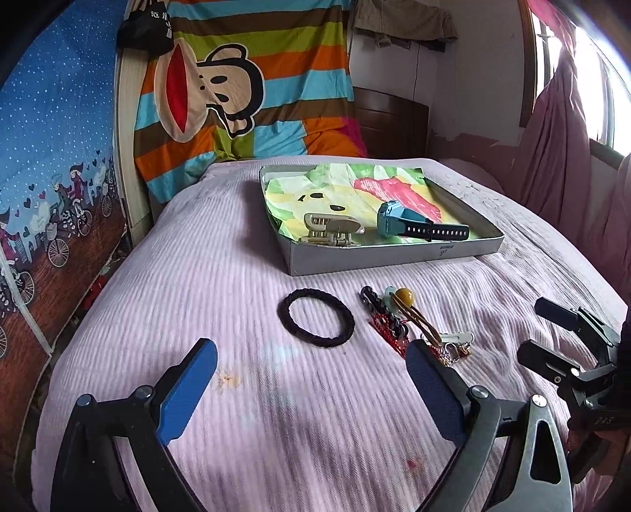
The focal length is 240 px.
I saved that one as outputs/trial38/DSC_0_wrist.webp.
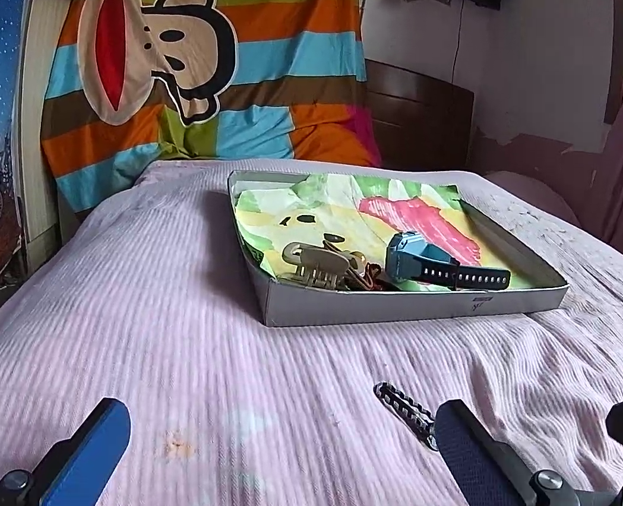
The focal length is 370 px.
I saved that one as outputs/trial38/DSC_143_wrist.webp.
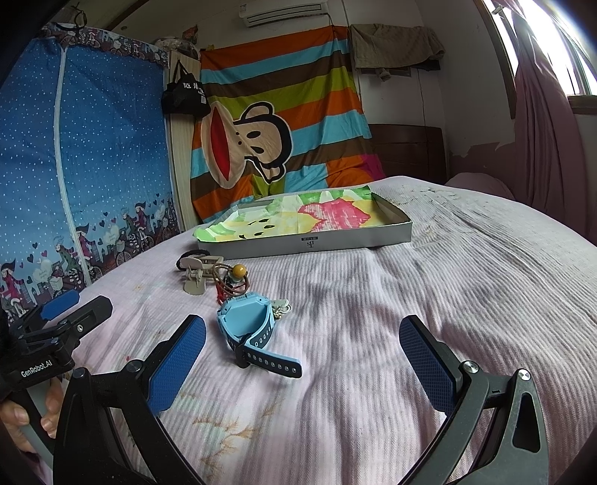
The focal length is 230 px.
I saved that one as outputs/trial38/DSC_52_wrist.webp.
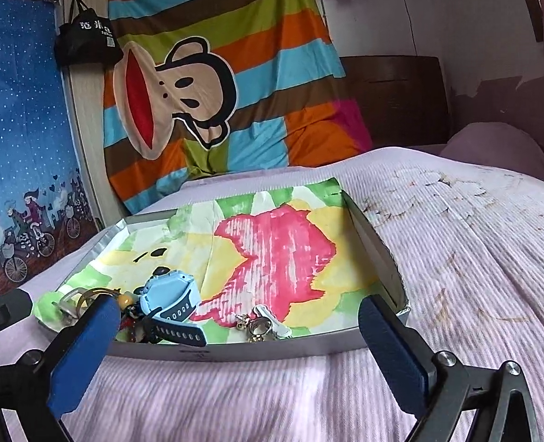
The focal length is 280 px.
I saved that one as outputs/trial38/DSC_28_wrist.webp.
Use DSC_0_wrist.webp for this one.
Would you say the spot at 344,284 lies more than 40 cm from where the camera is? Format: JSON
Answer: {"answer": false}
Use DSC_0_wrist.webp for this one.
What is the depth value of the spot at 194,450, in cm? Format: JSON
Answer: {"answer_cm": 8.4}
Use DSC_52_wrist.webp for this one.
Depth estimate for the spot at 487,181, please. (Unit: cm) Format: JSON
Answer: {"answer_cm": 87.6}
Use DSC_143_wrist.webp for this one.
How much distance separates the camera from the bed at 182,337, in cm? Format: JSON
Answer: {"answer_cm": 18.5}
